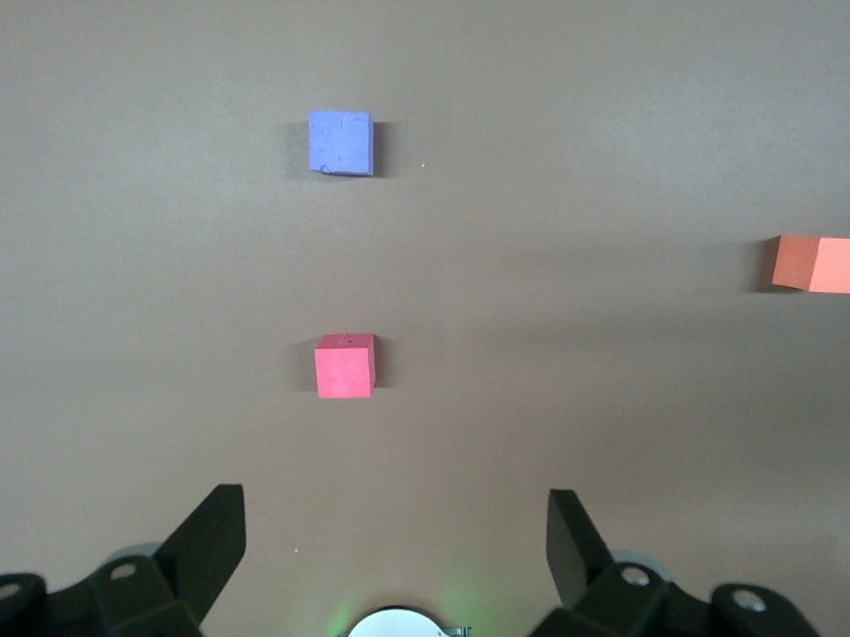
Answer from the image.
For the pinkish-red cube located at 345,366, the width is 6.7 centimetres.
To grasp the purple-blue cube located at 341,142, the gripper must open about 6.6 centimetres.
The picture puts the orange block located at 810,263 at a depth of 56.2 centimetres.
